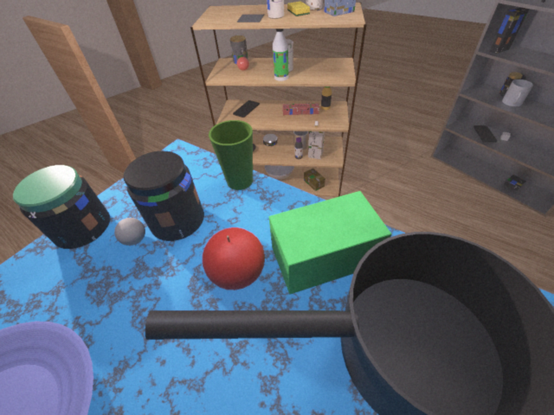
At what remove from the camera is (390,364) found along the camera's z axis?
0.311 m

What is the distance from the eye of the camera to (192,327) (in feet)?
0.766

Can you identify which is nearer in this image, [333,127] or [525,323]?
[525,323]

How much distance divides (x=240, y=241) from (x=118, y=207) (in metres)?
0.263

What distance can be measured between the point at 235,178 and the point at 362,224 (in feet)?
0.715

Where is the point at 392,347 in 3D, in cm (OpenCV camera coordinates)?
(12.4, 15.1, 32.2)

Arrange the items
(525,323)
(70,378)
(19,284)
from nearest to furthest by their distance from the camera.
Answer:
(525,323) → (70,378) → (19,284)

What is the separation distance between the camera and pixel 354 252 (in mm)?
346

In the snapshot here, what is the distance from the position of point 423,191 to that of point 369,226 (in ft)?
5.306

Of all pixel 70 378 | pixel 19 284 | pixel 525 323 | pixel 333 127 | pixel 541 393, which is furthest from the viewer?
pixel 333 127

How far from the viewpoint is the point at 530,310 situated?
0.272 metres

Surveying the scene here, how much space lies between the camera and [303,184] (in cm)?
184.8

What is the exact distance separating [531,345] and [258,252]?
0.897 ft

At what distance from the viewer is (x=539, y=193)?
170.2 centimetres

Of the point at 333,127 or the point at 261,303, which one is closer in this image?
the point at 261,303

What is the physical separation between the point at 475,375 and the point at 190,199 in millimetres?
378

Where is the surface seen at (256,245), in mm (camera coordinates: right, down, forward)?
(-24, 45, 354)

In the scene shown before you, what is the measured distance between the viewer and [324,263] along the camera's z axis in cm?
34.1

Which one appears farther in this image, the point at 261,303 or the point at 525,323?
the point at 261,303

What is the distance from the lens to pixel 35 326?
13.44 inches

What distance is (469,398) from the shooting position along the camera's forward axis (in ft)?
0.947

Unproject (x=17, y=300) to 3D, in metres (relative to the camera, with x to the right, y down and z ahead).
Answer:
(-0.334, 0.120, 0.385)

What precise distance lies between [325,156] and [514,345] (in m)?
1.433
